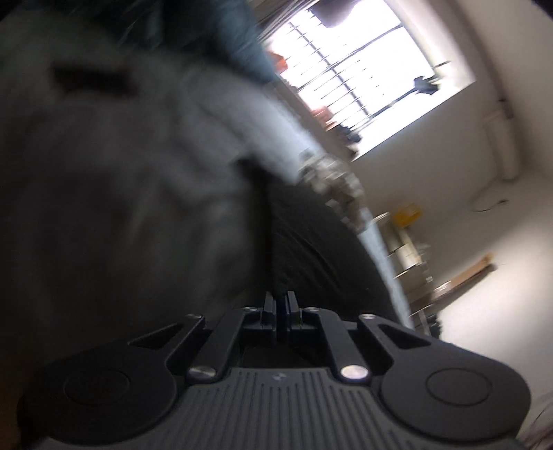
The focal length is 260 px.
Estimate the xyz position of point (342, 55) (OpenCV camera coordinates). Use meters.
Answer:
(0.715, -2.014, 2.293)

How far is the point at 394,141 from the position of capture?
217.5cm

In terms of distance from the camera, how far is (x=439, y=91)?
200.2 centimetres

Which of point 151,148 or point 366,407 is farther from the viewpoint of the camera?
point 151,148

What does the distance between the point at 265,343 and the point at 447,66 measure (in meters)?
3.232

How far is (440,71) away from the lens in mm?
2031

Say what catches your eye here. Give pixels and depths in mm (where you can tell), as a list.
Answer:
- metal shelf rack (408,249): 2109 mm
- teal blanket (242,45): 754 mm
- grey garment (121,173): 206 mm
- bright window (363,69)
- dark bedsheet (321,242)

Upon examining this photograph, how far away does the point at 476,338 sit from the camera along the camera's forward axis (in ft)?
4.720

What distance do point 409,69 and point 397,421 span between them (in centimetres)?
333.3

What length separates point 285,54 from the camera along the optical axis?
2165 mm

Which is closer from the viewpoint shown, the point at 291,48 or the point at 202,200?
the point at 202,200

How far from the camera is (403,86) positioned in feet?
7.873

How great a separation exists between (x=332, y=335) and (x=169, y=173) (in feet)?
0.840

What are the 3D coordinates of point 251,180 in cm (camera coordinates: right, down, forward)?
(-4.7, -10.1, 44.9)

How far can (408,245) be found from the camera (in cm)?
213.5

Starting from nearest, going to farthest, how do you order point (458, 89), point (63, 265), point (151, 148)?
point (63, 265)
point (151, 148)
point (458, 89)

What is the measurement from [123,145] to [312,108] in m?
2.346

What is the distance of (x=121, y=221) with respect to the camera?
0.616 feet
